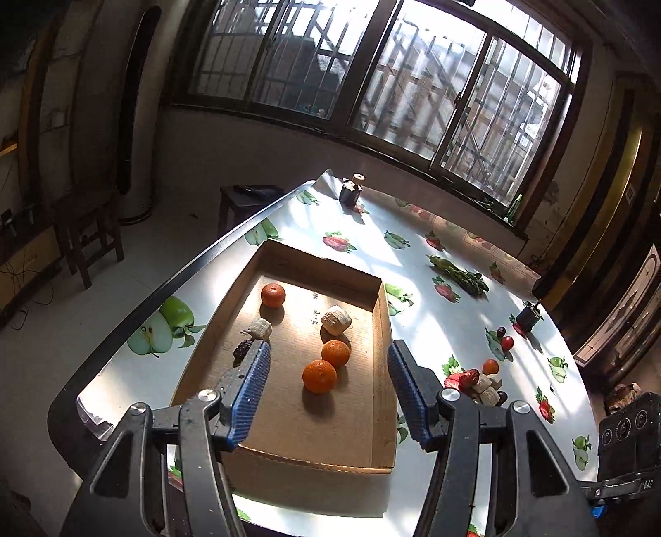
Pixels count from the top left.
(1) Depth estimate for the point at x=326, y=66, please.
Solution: around 44.3 inches
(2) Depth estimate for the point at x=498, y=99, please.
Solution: around 38.0 inches
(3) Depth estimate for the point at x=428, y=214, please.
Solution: around 30.0 inches
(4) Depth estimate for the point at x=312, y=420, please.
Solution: around 9.0 inches
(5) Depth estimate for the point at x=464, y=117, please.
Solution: around 43.4 inches
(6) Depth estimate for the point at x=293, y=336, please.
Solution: around 12.0 inches
